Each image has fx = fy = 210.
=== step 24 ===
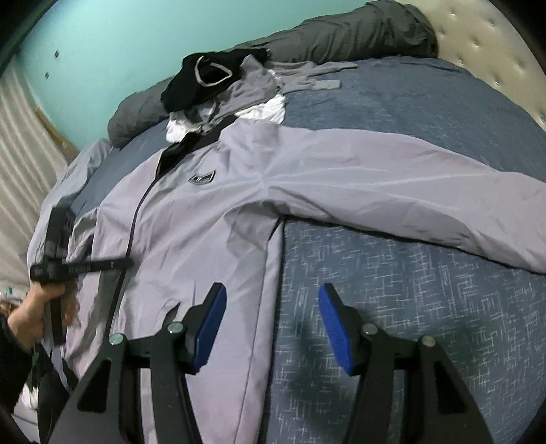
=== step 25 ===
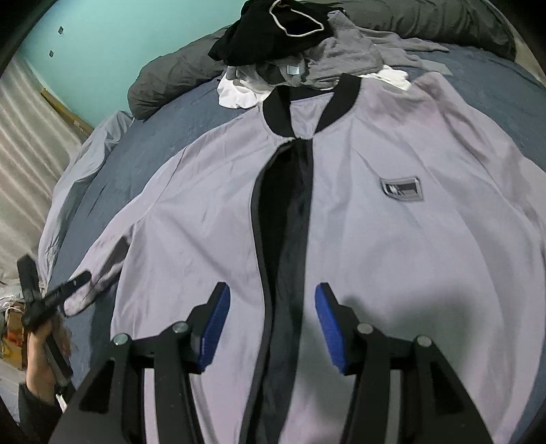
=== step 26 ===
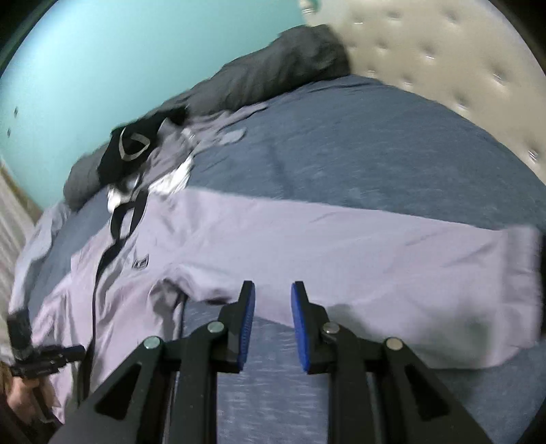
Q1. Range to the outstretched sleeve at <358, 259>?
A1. 20.1cm

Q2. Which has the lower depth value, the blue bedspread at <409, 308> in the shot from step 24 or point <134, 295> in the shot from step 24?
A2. the blue bedspread at <409, 308> in the shot from step 24

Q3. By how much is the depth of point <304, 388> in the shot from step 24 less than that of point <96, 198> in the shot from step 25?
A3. 47.6cm

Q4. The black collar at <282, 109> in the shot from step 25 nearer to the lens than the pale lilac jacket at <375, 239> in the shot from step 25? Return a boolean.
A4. false

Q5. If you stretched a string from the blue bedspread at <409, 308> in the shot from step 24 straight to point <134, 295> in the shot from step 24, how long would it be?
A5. 32.9cm

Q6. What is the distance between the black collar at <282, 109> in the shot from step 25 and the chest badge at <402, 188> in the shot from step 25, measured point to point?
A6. 21.0cm

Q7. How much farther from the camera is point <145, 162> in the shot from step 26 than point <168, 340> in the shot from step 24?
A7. 51.7cm

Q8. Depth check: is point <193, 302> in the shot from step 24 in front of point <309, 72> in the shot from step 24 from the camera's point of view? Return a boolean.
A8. true

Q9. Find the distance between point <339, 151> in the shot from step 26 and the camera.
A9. 36.0cm

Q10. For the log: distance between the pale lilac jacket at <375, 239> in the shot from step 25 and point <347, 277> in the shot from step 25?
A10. 4.0cm

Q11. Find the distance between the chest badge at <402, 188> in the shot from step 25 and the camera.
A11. 16.8cm

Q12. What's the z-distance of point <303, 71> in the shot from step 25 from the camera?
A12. 31.9cm

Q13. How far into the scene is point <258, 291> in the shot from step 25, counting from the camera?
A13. 18.1cm

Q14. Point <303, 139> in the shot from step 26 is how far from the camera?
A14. 44.1cm

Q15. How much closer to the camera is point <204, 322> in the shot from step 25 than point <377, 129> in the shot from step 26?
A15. 27.1cm

